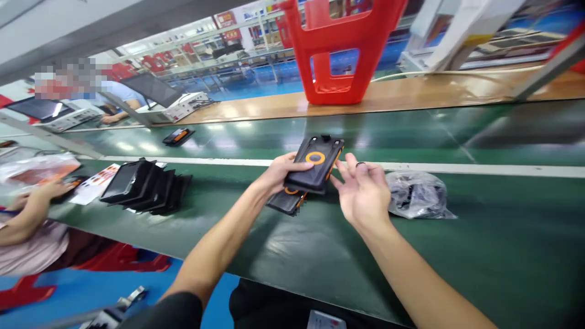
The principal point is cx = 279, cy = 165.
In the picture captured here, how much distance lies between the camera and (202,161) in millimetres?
658

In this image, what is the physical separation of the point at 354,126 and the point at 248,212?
82.7 centimetres

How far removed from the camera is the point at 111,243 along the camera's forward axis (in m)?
0.75

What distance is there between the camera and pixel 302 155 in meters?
0.33

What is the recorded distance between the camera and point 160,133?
128.9 cm

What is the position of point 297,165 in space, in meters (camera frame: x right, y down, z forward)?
(0.036, 0.001, 0.292)

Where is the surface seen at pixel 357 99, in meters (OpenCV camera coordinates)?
(0.380, -0.428, 0.708)

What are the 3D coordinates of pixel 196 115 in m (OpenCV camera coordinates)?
(-0.682, -0.535, 1.170)

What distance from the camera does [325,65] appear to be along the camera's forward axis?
2.754 ft

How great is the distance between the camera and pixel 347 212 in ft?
0.83

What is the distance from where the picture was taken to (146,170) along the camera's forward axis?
1.511ft

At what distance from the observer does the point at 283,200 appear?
0.41 m

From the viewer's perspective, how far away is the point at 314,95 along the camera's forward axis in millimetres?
761
